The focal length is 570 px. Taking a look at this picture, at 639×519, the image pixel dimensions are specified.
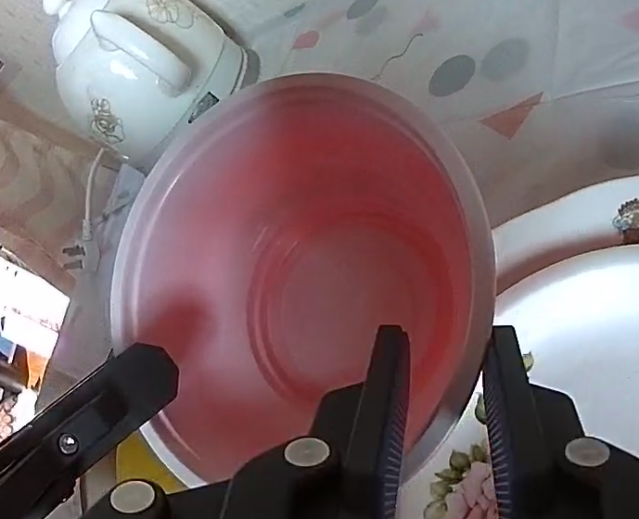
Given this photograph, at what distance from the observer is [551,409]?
0.09 meters

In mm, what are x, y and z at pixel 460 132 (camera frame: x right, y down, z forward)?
(73, -66, 285)

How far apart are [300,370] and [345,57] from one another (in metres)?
0.28

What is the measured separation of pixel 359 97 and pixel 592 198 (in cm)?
9.0

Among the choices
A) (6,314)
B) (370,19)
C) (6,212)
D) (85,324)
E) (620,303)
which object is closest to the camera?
(620,303)

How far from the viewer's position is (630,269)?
0.16 m

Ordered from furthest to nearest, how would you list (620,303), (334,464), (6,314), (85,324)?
1. (6,314)
2. (85,324)
3. (620,303)
4. (334,464)

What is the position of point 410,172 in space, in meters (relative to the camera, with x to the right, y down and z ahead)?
(0.024, -0.023, 0.150)

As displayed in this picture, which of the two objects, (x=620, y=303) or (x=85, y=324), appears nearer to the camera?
(x=620, y=303)

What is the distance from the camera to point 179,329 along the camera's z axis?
0.580 ft

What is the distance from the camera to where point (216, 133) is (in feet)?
0.55

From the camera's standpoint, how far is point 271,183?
0.18 metres

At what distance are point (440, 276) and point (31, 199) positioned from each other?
2.120 ft

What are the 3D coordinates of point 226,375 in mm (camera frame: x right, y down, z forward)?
(-30, 37, 178)

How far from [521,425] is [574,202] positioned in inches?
4.67

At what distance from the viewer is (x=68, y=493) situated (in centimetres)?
12.8

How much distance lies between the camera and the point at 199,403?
170mm

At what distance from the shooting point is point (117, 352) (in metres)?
0.17

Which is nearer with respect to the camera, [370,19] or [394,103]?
[394,103]

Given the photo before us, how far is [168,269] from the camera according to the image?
0.18 metres

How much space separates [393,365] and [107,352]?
418mm

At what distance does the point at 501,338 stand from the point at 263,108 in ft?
0.31

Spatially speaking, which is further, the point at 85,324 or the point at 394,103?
the point at 85,324
